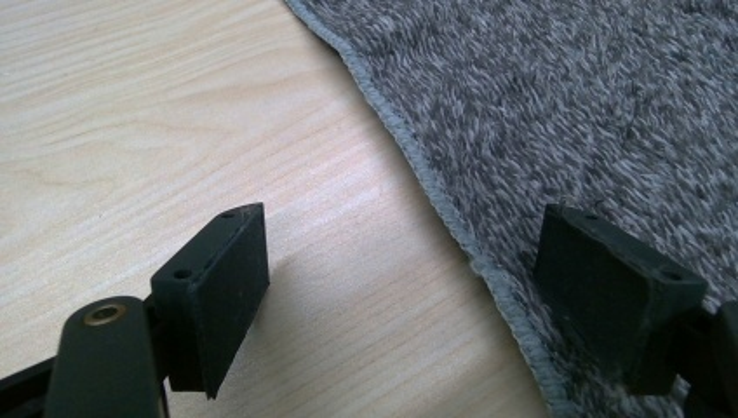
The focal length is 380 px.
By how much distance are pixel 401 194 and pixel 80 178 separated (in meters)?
0.104

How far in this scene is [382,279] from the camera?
0.106 m

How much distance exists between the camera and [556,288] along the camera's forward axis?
0.282 feet

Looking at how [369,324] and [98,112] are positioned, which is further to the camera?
[98,112]

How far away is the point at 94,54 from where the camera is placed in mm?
151

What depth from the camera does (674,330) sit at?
6.4 centimetres

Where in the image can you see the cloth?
(564,105)

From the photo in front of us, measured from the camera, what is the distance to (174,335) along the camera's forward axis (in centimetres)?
6.0

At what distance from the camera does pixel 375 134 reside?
0.124 meters

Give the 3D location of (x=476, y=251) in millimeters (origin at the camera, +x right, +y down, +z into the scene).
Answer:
(26, 10, 93)

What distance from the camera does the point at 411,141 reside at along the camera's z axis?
0.106 metres

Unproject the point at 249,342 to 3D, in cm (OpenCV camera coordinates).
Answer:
(-3.1, 3.5, 9.8)

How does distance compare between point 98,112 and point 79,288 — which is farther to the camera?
point 98,112

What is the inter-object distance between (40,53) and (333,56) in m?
0.119

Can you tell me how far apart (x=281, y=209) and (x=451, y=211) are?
0.052 meters

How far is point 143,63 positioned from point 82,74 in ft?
0.076

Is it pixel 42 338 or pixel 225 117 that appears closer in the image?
pixel 42 338

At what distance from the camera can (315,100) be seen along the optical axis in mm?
138
